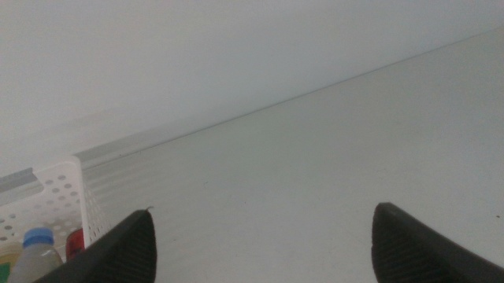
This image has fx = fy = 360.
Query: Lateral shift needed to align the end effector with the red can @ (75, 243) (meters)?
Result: left 0.239 m
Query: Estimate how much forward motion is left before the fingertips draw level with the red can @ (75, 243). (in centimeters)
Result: about 29.6 cm
